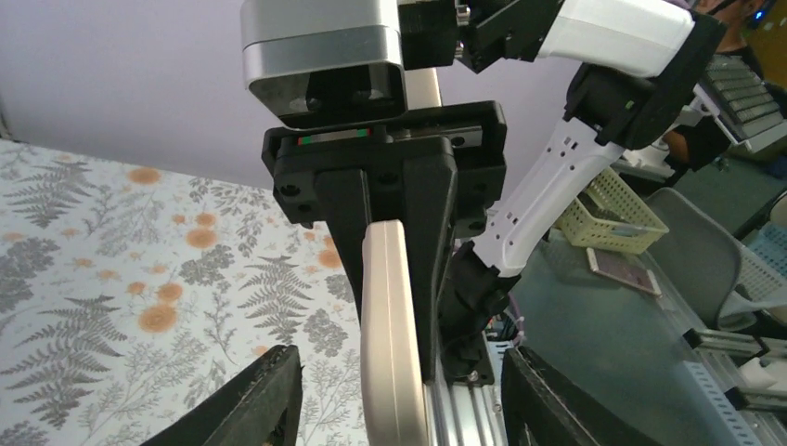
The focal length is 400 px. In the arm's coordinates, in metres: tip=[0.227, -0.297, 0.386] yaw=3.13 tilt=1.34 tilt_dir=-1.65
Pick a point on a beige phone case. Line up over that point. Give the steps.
Beige phone case: at (392, 386)
Spot straight below the gripper: (402, 367)
Gap right in the picture ~ -0.005 m
Gap up in the picture ~ -0.009 m
Picture right, in the arm's axes = (cos(yaw), sin(yaw)) = (cos(3.13), sin(3.13)) = (-1.000, 0.012)
Picture up, in the arm's axes = (-sin(yaw), cos(yaw)) = (-0.012, -1.000)
Move = gap right * picture right + gap up * picture up = -0.005 * (-1.000, 0.012) + (-0.009) * (-0.012, -1.000) = (0.005, 0.009) m
Target = tip + move = (0.227, -0.297) + (0.005, 0.009) = (0.232, -0.288) m
Distance to move = sqrt(0.005**2 + 0.009**2) = 0.010 m
Lined up already (within 0.02 m)? 0.010 < 0.02, so yes
